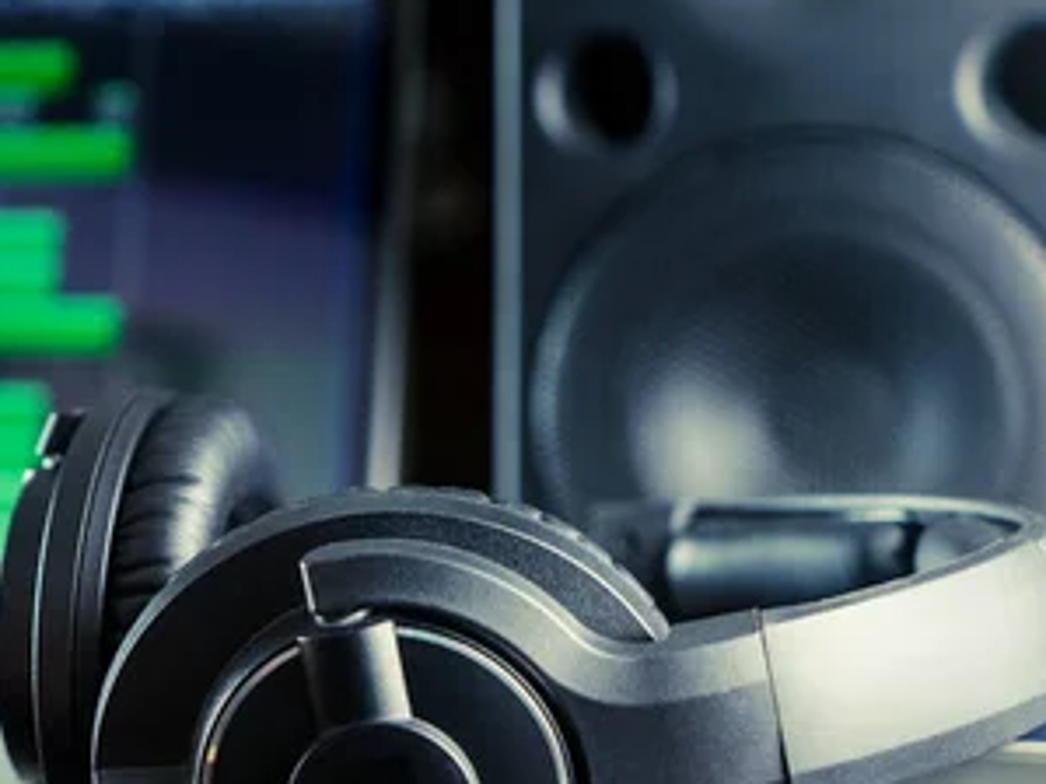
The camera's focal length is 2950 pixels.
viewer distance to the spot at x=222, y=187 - 827 millimeters
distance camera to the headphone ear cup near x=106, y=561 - 580 millimeters
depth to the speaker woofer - 739 millimeters
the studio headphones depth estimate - 533 millimeters
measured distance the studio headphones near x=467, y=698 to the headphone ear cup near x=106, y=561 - 84 millimeters
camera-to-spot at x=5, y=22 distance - 848 millimeters
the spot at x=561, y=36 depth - 771 millimeters
